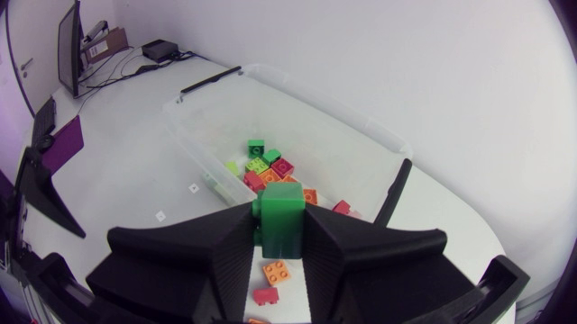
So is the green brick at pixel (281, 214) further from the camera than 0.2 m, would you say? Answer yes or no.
No.

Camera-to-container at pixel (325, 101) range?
0.276 m.

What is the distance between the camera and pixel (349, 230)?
0.056 m.

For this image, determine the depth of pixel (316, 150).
0.326 m.

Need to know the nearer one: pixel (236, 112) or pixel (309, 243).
Pixel (309, 243).

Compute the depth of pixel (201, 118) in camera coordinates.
0.293 m.

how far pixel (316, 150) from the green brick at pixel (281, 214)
0.248 m.

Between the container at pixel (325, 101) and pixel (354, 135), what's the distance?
0.063 m.

